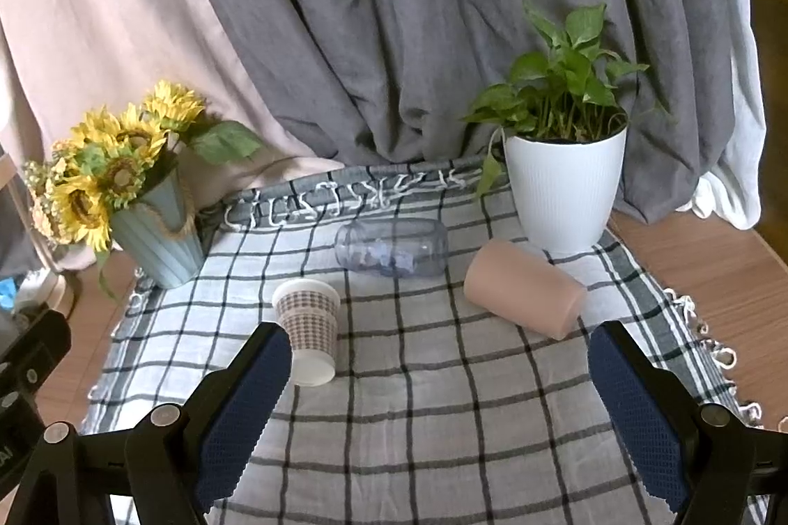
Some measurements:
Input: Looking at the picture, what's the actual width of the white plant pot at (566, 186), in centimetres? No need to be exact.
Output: 12 centimetres
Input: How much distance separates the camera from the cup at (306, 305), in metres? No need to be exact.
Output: 0.41 metres
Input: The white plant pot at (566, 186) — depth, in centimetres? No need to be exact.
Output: 44 centimetres
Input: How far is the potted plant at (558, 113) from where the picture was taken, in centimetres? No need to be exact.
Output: 44 centimetres
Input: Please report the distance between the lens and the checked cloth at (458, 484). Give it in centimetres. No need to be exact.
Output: 30 centimetres
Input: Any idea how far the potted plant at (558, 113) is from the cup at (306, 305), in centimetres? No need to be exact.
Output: 33 centimetres
